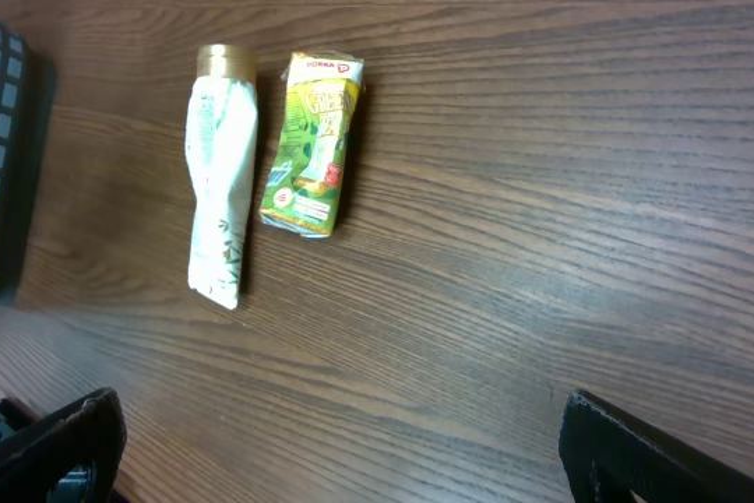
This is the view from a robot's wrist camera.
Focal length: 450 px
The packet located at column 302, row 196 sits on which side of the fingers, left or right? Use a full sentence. To bring the tool in line with the packet located at column 302, row 196, nudge it left.
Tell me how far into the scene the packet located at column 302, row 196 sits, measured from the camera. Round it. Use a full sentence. Measured from the camera, the packet located at column 302, row 196 is 33 cm away.
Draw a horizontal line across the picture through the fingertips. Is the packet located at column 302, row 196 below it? No.
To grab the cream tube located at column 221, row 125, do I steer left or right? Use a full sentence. In the photo, the cream tube located at column 221, row 125 is found to the left of the gripper.
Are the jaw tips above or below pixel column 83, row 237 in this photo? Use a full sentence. In the photo, the jaw tips are below pixel column 83, row 237.
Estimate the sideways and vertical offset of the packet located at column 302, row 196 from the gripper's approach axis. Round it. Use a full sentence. The in-plane displacement from the gripper axis to the packet located at column 302, row 196 amounts to 3 cm left and 3 cm down.
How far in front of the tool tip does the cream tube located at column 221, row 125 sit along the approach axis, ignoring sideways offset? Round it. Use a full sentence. In the pointing direction, the distance still to close between the jaws and the cream tube located at column 221, row 125 is 29 cm.
